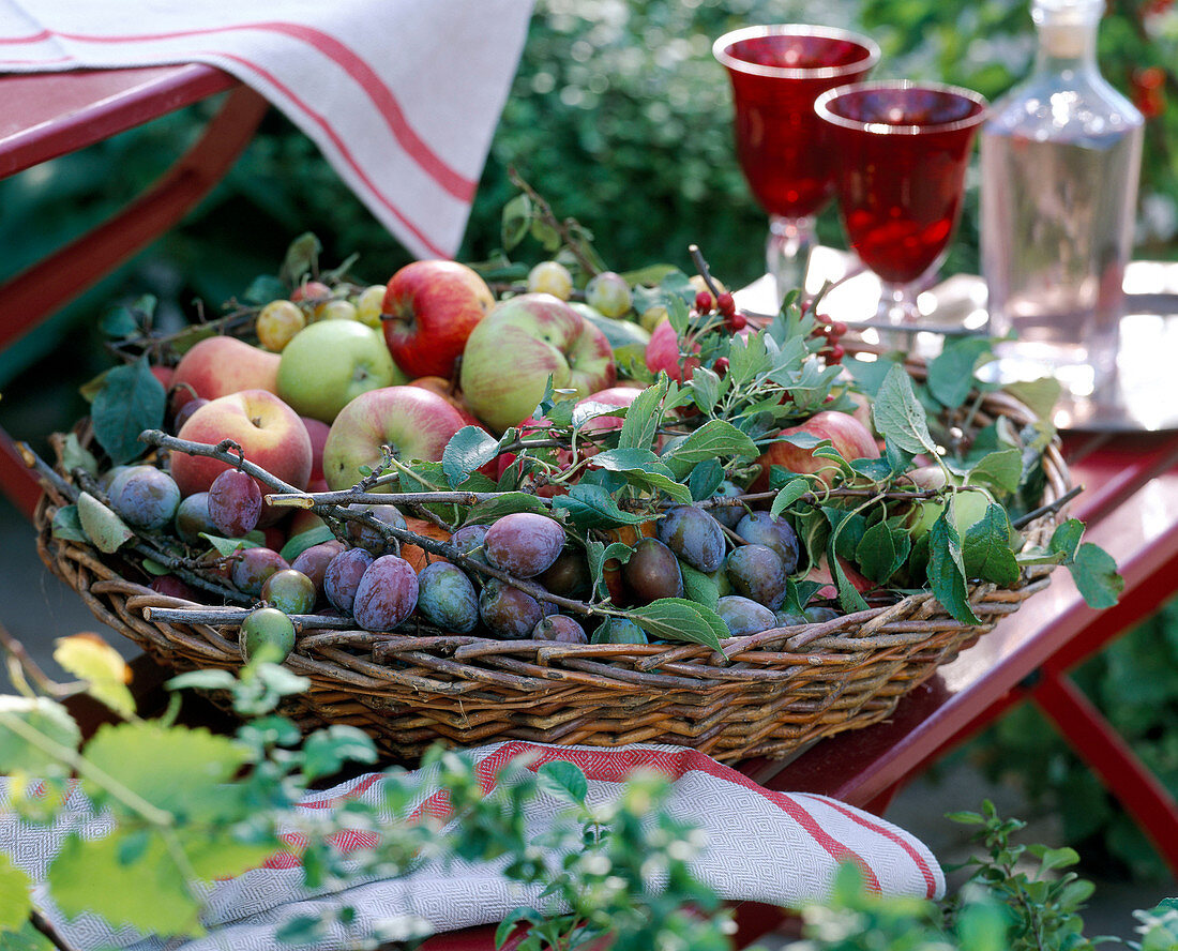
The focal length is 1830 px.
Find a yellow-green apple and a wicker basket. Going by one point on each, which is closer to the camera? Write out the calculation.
Yellow-green apple: pixel (531, 357), depth ≈ 95.9 cm
Wicker basket: pixel (588, 677), depth ≈ 78.9 cm
Compare the depths: 78.9 < 95.9
Closer: wicker basket
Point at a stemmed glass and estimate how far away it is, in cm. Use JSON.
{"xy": [787, 125], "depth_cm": 117.1}
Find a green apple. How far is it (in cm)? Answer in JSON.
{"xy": [333, 367], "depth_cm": 99.5}
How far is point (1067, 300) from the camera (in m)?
1.183
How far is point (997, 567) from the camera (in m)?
0.857
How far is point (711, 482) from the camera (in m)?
0.860
